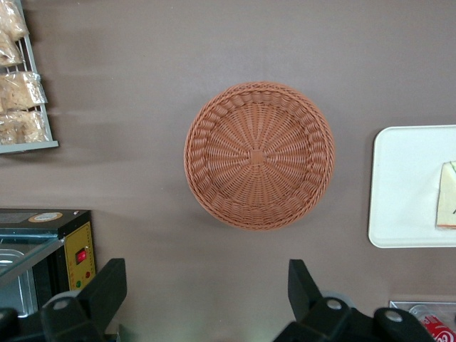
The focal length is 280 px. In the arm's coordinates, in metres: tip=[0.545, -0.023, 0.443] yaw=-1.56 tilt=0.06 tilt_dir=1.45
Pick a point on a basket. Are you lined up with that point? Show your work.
Basket: pixel (258, 155)
Spot straight below the gripper: (235, 167)
Error right in the image ≈ 0.050 m
Error up in the image ≈ 0.024 m
Image right, in the arm's axes = (cos(yaw), sin(yaw)) = (cos(-1.56), sin(-1.56)) = (0.011, -1.000)
Image up, in the arm's axes = (-sin(yaw), cos(yaw)) = (1.000, 0.011)
Move = error right * image right + error up * image up = 0.050 * (0.011, -1.000) + 0.024 * (1.000, 0.011) = (0.025, -0.050) m
New position = tip + move = (0.545, -0.023) + (0.025, -0.050) = (0.570, -0.073) m
Length of the move = sqrt(0.025^2 + (-0.050)^2) = 0.056 m
Lined up (within 0.02 m)? 0.056 >= 0.02, so no
